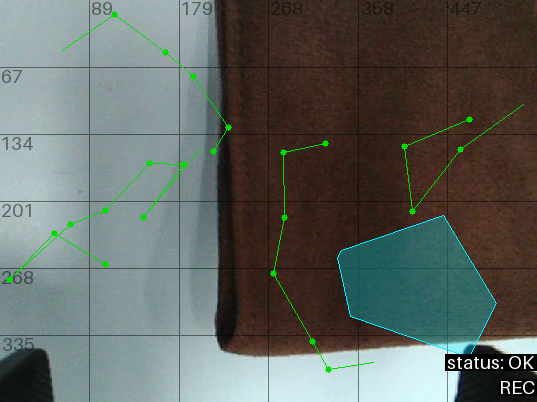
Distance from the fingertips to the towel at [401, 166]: 102 millimetres.
